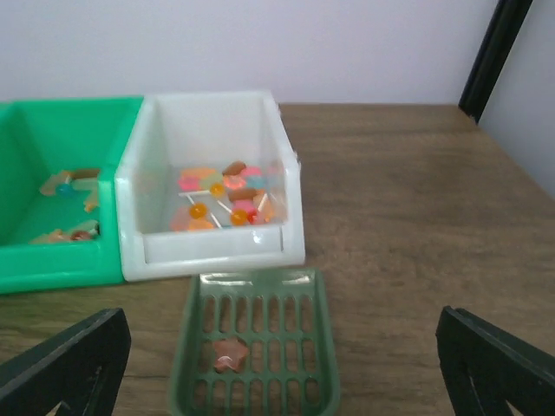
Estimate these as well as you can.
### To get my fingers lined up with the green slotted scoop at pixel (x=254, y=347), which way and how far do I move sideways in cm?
1.6 cm left.

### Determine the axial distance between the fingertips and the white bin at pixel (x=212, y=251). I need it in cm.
12.1 cm.

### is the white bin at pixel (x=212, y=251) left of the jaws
Yes.

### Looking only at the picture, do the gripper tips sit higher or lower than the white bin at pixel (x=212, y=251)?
Lower.

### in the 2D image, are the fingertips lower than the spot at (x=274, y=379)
No.

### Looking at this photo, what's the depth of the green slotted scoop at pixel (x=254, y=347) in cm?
21.2 cm.

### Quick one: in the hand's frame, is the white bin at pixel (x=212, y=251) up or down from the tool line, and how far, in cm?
5.1 cm down.

